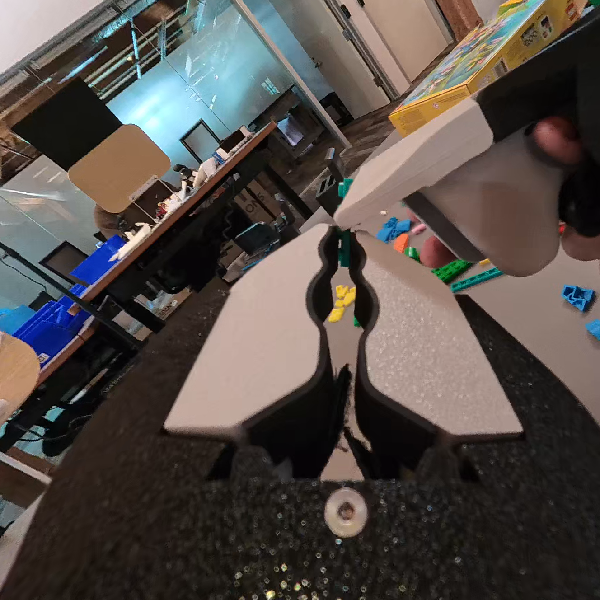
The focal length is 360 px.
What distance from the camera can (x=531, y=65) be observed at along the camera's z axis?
0.083 metres

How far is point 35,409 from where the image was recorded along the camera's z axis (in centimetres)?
171.2

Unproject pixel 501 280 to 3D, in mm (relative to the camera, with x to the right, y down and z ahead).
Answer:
(157, -16, 264)

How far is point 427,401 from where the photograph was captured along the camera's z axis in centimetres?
6.8

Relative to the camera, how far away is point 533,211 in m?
0.105

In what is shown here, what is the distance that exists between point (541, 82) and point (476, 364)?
77 millimetres

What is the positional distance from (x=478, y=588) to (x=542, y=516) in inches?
0.53

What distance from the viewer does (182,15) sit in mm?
3380

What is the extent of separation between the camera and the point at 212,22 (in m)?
3.458

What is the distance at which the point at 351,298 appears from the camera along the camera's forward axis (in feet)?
1.309

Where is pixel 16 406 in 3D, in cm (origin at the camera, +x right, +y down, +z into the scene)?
(-30.4, 11.1, 45.8)

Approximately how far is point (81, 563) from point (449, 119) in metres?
0.117

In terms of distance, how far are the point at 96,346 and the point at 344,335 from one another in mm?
1695

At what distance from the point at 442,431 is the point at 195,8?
451.4cm

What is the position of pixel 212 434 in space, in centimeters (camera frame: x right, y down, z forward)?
(-1.4, 2.3, 6.8)

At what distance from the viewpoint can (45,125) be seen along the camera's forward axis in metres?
1.357

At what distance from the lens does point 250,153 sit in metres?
1.757
